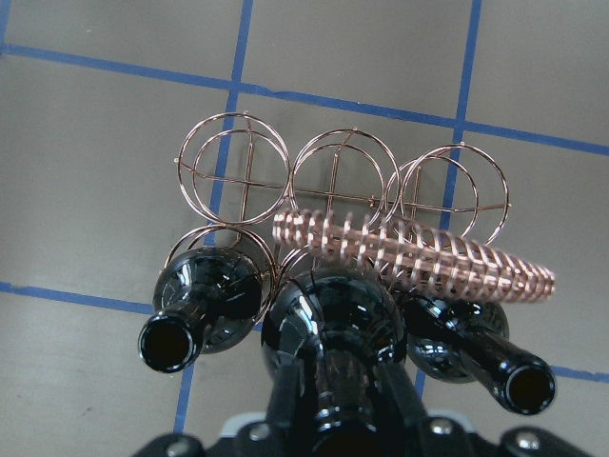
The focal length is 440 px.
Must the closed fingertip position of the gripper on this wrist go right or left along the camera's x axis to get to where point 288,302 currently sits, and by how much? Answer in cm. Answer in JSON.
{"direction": "left", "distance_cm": 2.1}

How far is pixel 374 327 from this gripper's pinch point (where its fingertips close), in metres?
0.041

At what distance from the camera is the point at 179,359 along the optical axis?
0.646ft

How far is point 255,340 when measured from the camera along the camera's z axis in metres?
0.452

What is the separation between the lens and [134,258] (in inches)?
17.59

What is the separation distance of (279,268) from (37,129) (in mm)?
288

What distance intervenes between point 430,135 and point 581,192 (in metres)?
0.172

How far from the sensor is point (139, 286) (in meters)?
0.447

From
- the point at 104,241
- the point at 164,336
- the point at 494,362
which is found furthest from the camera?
the point at 104,241

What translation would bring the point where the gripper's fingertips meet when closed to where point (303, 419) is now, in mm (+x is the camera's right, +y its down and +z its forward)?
(-13, -8, -41)

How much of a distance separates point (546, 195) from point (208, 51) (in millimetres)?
381

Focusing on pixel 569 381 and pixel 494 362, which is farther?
pixel 569 381

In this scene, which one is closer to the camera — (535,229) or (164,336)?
(164,336)

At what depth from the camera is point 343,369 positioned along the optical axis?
148 mm

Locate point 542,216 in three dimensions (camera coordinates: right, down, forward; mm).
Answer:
(244, -10, 461)

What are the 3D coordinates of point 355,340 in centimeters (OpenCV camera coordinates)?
(1.8, 4.7, 17.9)

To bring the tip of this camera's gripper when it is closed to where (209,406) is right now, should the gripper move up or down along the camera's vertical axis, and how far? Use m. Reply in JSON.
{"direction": "down", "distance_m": 0.125}

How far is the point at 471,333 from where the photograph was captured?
261mm

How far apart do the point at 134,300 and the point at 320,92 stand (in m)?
0.284

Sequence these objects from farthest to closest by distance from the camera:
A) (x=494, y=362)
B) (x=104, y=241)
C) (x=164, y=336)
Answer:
(x=104, y=241)
(x=494, y=362)
(x=164, y=336)

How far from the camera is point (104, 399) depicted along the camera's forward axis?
44.6 centimetres

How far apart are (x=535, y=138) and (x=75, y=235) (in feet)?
1.589

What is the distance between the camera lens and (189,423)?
449 mm

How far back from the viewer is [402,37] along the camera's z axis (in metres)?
0.455

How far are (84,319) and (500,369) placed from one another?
398 mm

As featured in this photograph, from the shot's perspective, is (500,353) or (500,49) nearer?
(500,353)

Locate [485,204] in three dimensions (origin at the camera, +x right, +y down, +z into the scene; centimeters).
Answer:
(18.3, -2.2, 45.8)
